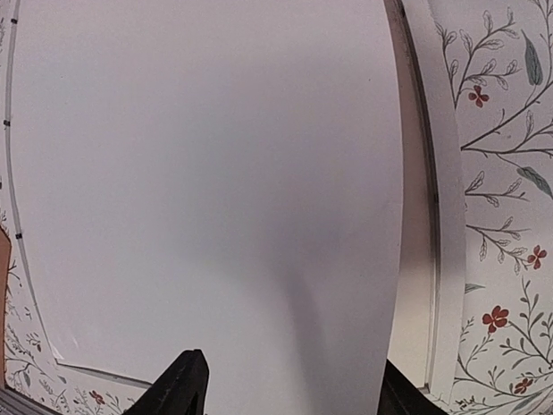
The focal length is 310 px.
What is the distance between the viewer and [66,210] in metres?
0.194

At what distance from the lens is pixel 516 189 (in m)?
0.136

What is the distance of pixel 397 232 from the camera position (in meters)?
0.148

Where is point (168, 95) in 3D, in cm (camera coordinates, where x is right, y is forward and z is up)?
(-6.5, 16.7, 6.7)

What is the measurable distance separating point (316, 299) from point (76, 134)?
0.198 m

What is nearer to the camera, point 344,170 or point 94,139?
point 344,170

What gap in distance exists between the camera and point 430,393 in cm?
14.5

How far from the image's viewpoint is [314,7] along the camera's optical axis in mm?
144

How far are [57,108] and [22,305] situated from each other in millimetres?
204

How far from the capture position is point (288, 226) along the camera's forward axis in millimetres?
160

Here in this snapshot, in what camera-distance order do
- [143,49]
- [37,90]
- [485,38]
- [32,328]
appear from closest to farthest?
[485,38] < [143,49] < [37,90] < [32,328]

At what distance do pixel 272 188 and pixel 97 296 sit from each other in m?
0.157

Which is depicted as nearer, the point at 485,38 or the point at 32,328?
the point at 485,38

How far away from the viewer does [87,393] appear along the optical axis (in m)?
0.223

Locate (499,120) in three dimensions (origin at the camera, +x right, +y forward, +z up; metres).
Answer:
(0.124, 0.133, 0.048)

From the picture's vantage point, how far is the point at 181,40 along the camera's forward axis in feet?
0.528

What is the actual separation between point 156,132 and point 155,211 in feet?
0.157

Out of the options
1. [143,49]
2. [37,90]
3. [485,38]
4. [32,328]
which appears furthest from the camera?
[32,328]

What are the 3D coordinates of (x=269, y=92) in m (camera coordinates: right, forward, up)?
(-0.004, 0.155, 0.061)

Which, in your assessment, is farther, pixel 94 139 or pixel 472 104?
pixel 94 139

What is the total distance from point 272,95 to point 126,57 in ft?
0.349

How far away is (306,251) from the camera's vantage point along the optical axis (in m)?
0.159

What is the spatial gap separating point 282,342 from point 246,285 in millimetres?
41
